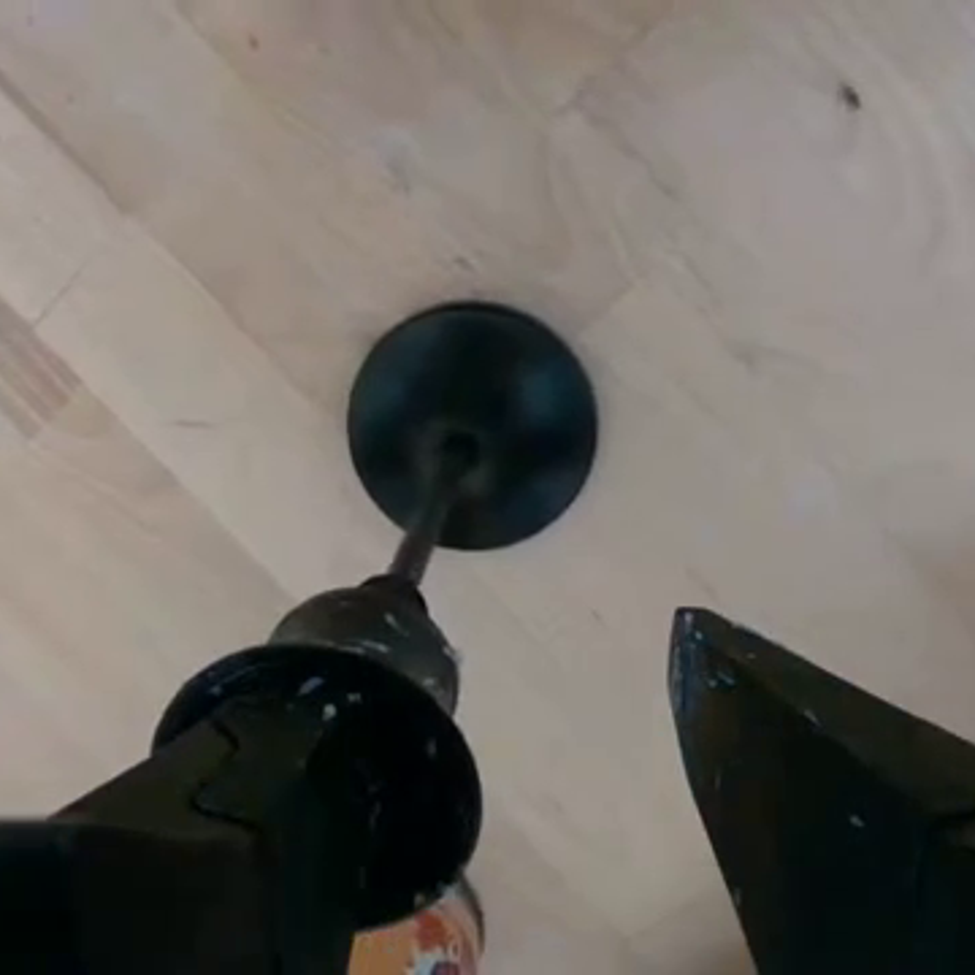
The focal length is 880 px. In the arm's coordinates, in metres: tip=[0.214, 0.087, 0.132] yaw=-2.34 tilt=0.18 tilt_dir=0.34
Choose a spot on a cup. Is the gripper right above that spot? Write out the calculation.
Cup: at (337, 729)
Going straight down, the gripper lands at: (563, 430)
Offset right in the image ≈ -0.014 m
Offset up in the image ≈ 0.007 m, after correcting for the viewing angle (in raw pixels, the point is below the landing spot)
Image right, in the arm's axes = (cos(yaw), sin(yaw)) = (cos(-2.34), sin(-2.34)) = (-0.696, -0.718)
Image up, in the arm's axes = (-sin(yaw), cos(yaw)) = (0.718, -0.696)
Move = offset right × image right + offset up × image up = -0.014 × (-0.696, -0.718) + 0.007 × (0.718, -0.696) = (0.015, 0.005) m
Goal = tip + move = (0.214, 0.087) + (0.015, 0.005) = (0.229, 0.092) m
Distance to move = √(0.015² + 0.005²) = 0.016 m
Lined up (within 0.02 m)? 0.016 < 0.02, so yes
